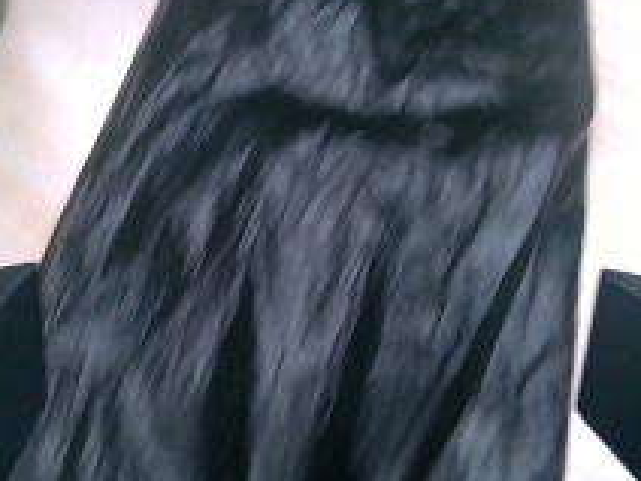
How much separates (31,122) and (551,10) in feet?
0.527

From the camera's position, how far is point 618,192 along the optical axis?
0.186 m

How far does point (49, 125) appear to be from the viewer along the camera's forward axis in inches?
6.76

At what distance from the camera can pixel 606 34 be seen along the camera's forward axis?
0.216 m

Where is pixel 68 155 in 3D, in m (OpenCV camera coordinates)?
(-0.067, -0.022, 0.168)

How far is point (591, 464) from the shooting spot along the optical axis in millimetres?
146

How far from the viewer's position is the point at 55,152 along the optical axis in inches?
6.60

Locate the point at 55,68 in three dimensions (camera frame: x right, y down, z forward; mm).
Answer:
(-76, -50, 182)

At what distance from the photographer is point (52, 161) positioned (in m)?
0.166

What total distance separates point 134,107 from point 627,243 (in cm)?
13.4

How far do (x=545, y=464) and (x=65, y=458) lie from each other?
89 mm

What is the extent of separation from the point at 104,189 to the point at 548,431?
11.3 cm

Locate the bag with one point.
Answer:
[334,189]

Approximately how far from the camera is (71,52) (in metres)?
0.185

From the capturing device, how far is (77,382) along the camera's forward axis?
12.4cm
